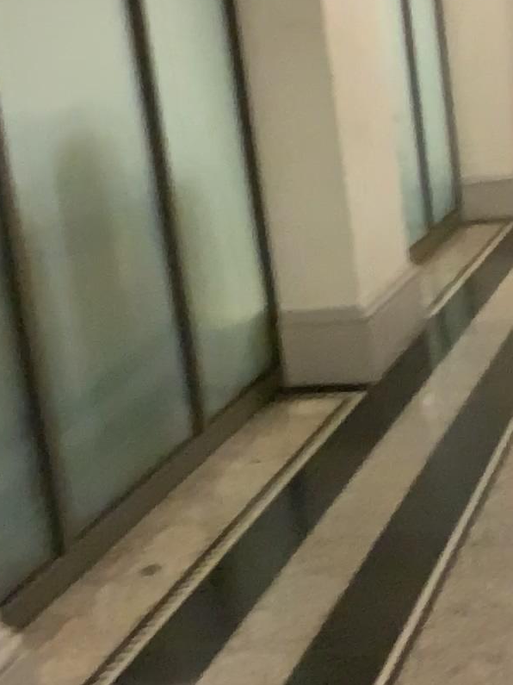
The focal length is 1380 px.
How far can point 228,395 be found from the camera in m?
4.90

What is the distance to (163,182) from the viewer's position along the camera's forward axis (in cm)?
443

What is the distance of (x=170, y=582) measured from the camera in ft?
11.9

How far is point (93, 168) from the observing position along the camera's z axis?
399cm

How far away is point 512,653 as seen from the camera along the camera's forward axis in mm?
2990

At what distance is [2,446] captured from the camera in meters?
3.43

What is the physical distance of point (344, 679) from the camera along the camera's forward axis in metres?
3.00

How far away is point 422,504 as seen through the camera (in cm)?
392

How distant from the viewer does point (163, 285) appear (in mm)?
4411

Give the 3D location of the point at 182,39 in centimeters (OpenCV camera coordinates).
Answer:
(-25, -102, 459)
